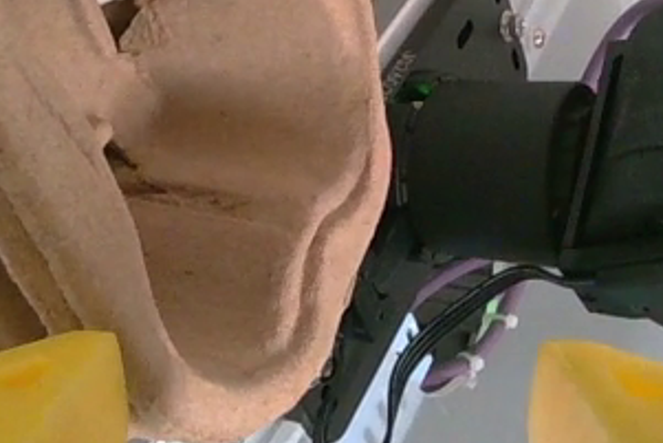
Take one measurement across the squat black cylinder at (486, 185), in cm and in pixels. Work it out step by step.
Actual size: about 5.8 cm
Edges: (482, 257), (494, 81)
Size in pixels = sqrt((494 - 482)^2 + (257 - 81)^2) = 176 px
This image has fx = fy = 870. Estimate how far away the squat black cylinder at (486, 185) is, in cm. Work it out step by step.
Depth = focal length * actual size / size in pixels = 870 * 5.8 / 176 = 28.7 cm
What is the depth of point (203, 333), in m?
0.132
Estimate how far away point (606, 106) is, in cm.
25.6
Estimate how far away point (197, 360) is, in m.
0.123
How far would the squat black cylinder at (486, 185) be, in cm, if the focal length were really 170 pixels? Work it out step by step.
Depth = focal length * actual size / size in pixels = 170 * 5.8 / 176 = 5.6 cm
